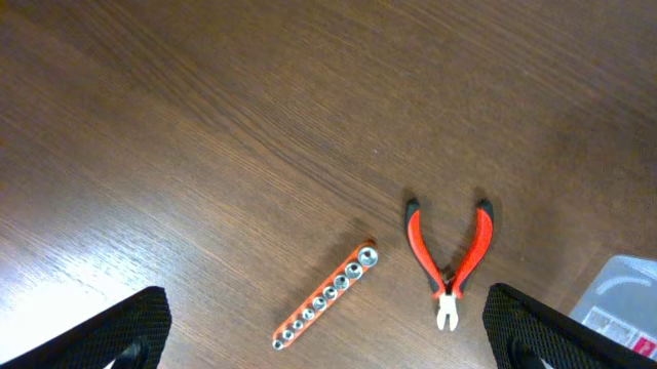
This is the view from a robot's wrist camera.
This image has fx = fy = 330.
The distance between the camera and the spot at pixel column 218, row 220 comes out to 30.4 centimetres.
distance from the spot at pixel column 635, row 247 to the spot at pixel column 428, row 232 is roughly 16.3 centimetres
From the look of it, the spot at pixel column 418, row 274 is 28.4 centimetres from the camera.
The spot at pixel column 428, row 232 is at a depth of 28.3 centimetres.
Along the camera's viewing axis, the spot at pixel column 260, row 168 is 29.9 centimetres out.
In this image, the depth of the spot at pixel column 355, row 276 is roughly 27.6 centimetres.
